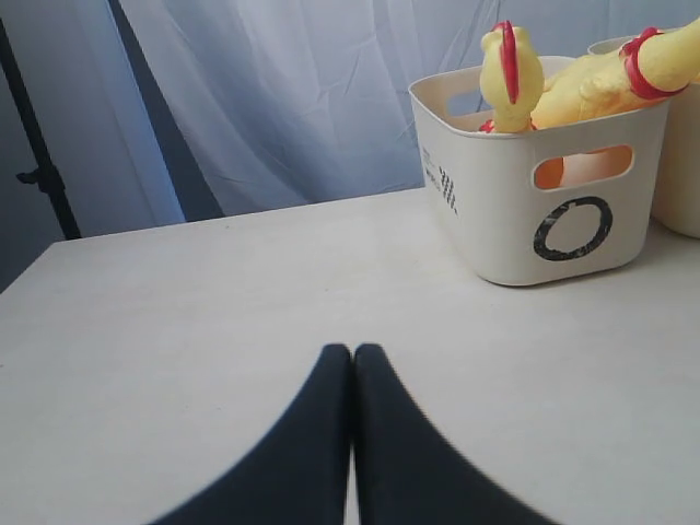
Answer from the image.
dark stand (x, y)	(43, 164)
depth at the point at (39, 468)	14.8 in
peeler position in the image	peeler not found
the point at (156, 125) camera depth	38.1 in
